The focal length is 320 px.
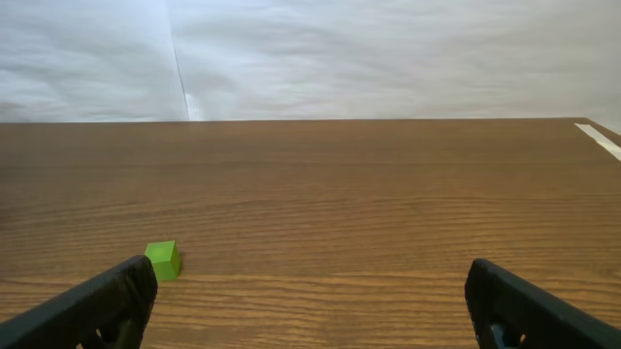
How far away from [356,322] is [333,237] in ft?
0.338

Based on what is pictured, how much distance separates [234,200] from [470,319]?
29.1 cm

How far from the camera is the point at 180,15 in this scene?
0.523m

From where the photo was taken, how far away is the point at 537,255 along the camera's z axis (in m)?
0.328

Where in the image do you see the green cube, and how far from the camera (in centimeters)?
(163, 261), 29.2 centimeters

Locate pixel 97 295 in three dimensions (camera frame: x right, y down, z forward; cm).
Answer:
(-5.0, 2.8, 7.4)

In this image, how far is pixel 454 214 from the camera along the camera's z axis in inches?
15.14

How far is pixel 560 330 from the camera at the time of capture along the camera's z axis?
2.51 inches

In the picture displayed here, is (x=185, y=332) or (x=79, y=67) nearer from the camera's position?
(x=185, y=332)

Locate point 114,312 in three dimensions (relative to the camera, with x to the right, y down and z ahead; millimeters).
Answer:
(-49, 34, 78)

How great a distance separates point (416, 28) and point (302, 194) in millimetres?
355

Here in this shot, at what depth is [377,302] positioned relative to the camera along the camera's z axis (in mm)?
283

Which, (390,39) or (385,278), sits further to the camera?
(390,39)

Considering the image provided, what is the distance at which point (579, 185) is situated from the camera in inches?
17.17

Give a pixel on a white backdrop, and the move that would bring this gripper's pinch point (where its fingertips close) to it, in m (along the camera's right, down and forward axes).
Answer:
(389, 58), offset (0.140, -0.242, 0.466)

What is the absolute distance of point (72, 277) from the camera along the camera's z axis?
1.006ft

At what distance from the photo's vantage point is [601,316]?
269 millimetres

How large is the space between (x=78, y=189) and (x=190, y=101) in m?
0.255

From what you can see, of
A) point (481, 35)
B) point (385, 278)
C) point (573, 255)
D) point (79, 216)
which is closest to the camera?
point (385, 278)
